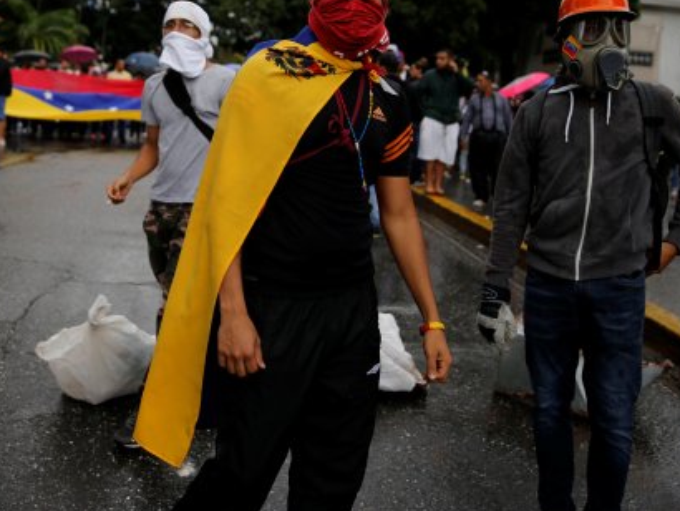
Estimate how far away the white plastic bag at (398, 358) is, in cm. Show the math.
Edges: (390, 312), (390, 393)
Actual size ≈ 38.3 cm
Apparent size = 393 − 312 = 81 px
Focal length ≈ 880 px
Distance = focal length × actual size ÷ apparent size = 880 × 38.3 ÷ 81 = 416.1 cm
